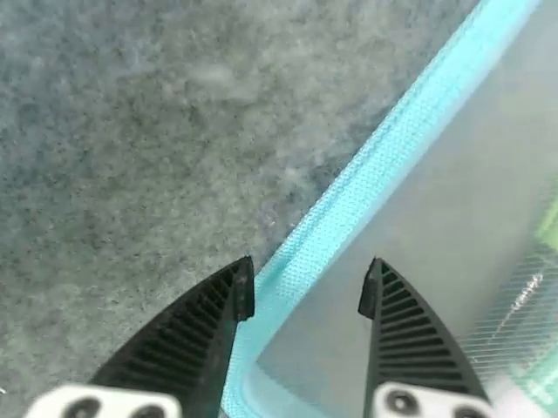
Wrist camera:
Report the depth value at the spot at pixel column 67, row 123. In centimetres, please. Digits only.

12.3

How far does the camera sit from the spot at pixel column 392, row 158 (centimetres)? Digits only.

13.1

What's the depth of the spot at pixel column 41, row 35 in this frame (centimetres)? Digits only.

11.7

I wonder if the spot at pixel column 382, row 312 is further away from the camera than the spot at pixel column 12, row 329. Reply YES or NO.

NO

Depth estimate for the spot at pixel column 522, row 183, please. In centimetres, please. Digits only.

13.8

How far does the spot at pixel column 48, row 159 lie from the point of view of this shot (centimetres)? Digits only.

12.5

Find the distance between the spot at pixel column 392, row 158 and the spot at pixel column 522, row 183. In centimetres, please. Digits only.

4.9

